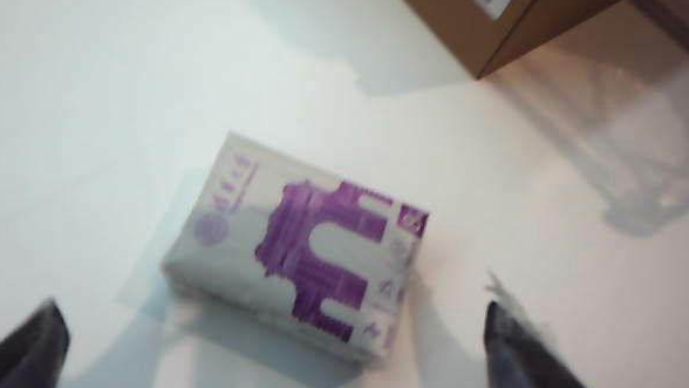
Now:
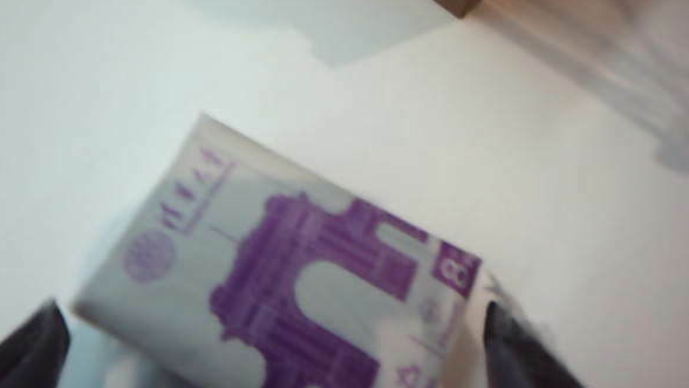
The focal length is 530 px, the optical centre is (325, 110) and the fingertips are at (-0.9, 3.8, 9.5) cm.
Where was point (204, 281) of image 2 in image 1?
[249, 242]
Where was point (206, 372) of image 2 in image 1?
[256, 297]
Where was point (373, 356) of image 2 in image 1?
[362, 278]
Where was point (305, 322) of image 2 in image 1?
[318, 261]
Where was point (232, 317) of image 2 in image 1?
[271, 261]
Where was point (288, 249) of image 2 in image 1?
[302, 217]
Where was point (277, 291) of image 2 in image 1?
[297, 243]
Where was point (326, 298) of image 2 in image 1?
[329, 245]
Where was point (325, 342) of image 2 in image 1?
[332, 272]
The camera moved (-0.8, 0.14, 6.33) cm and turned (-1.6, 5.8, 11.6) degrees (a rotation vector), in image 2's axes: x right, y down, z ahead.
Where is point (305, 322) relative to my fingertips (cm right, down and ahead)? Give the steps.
Match in image 1: (318, 261)
Lens distortion: small
With the camera's turn undone = (318, 261) rotated by (1.6, -5.8, -11.6) degrees = (294, 249)
Disparity in y = 249 - 322 = -73 px
Pixels from centre = 249 - 110 = 139 px
Depth = (focal length · move down - pixels from centre · move ahead) / disparity = (530 · 0.14 - 139 · 6.33) / (-73) = (74.2 - 879.87) / (-73) = -805.67 / (-73) = 11.0 cm
Right of the camera = (x - centre x) · depth / focal length = (305 - 325) · 11.0 / 530 = -0.4 cm
Down from the camera = (y - centre y) · depth / focal length = (322 - 110) · 11.0 / 530 = 4.4 cm
Offset = (right, down, depth) - fingertips = (-0.4, 4.4, 11.0) - (-0.9, 3.8, 9.5) = (0.5, 0.6, 1.5) cm
If I closed now, would that point be between the fingertips? maybe
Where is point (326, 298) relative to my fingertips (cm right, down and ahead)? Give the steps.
Match in image 1: (329, 245)
Lens distortion: small
With the camera's turn undone = (329, 245) rotated by (1.6, -5.8, -11.6) degrees = (301, 232)
Disparity in y = 232 - 298 = -66 px
Pixels from centre = 232 - 110 = 122 px
Depth = (focal length · move down - pixels from centre · move ahead) / disparity = (530 · 0.14 - 122 · 6.33) / (-66) = (74.2 - 772.26) / (-66) = -698.06 / (-66) = 10.6 cm
Right of the camera = (x - centre x) · depth / focal length = (326 - 325) · 10.6 / 530 = 0.0 cm
Down from the camera = (y - centre y) · depth / focal length = (298 - 110) · 10.6 / 530 = 3.8 cm
Offset = (right, down, depth) - fingertips = (0.0, 3.8, 10.6) - (-0.9, 3.8, 9.5) = (0.9, 0.0, 1.1) cm
If I closed now, would that point be between the fingertips? maybe
